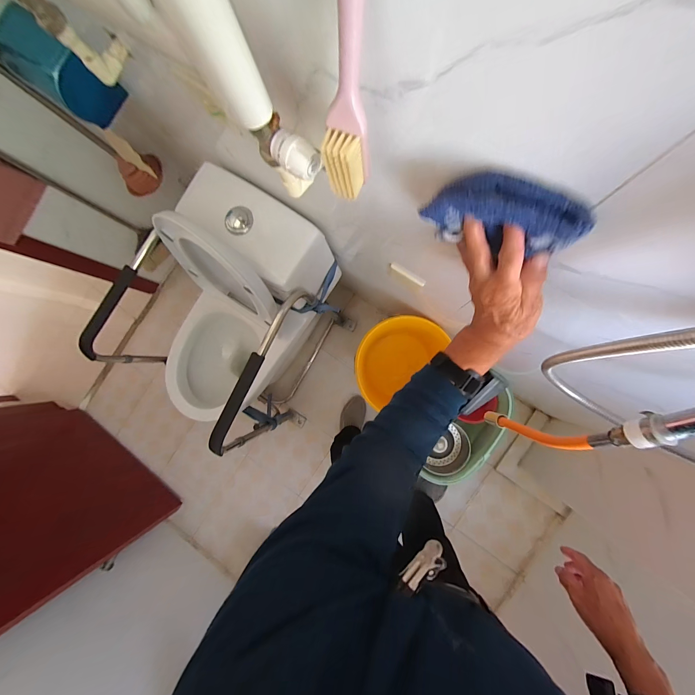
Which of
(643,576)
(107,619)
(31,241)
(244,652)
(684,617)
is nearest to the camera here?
(244,652)

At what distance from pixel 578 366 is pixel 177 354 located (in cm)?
105.9

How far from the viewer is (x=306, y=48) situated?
0.260 meters

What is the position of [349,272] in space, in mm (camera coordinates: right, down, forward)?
(8, -247, 966)

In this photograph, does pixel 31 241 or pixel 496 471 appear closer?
pixel 31 241

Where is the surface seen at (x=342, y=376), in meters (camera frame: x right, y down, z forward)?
(-0.024, 0.127, 1.301)

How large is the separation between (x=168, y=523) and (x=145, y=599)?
268mm

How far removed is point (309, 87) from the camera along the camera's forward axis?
11.74 inches

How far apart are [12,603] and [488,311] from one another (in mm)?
1410

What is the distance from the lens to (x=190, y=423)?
1.426 m

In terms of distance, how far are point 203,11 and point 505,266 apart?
1.030 feet

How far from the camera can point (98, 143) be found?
87.0 cm

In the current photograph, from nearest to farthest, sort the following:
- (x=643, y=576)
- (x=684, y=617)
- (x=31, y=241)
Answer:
(x=684, y=617), (x=643, y=576), (x=31, y=241)

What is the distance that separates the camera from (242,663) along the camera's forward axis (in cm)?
15.9

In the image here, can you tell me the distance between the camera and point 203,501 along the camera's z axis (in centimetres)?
129.7

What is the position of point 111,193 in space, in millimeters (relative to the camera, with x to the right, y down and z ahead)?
(-803, -524, 995)

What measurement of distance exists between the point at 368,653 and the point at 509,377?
1.252m

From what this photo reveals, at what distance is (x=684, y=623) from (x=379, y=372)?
929 millimetres

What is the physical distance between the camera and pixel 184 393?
98.2 cm

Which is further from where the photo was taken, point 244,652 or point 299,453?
point 299,453

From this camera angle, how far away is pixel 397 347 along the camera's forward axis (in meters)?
1.121

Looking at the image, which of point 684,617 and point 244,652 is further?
point 684,617

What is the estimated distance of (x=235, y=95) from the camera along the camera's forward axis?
0.883ft
